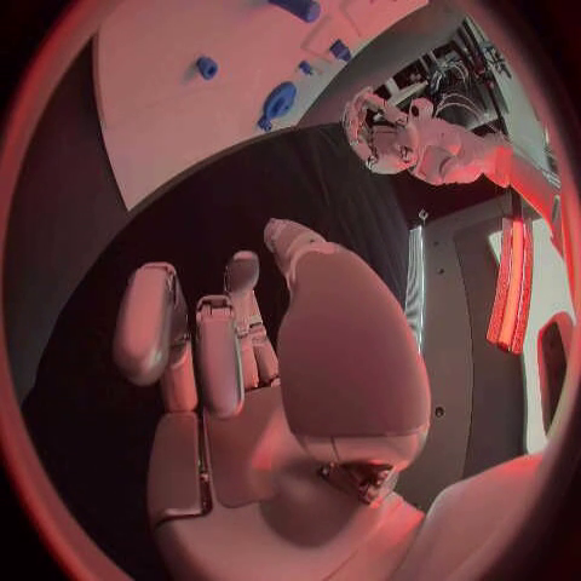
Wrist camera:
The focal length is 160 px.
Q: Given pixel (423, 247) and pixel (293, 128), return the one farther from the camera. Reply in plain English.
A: Pixel (423, 247) is more distant.
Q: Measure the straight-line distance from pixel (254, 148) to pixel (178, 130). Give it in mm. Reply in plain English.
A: Roughly 196mm.
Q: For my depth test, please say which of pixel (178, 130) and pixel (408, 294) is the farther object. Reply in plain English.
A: That would be pixel (408, 294).
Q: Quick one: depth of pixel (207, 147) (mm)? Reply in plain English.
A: It's roughly 180mm from the lens.
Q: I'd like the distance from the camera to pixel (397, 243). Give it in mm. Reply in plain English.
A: It's 1862mm away.
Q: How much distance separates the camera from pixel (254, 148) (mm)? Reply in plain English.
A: Depth: 279mm.
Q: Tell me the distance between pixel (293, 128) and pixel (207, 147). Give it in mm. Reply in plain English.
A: I'd say 279mm.
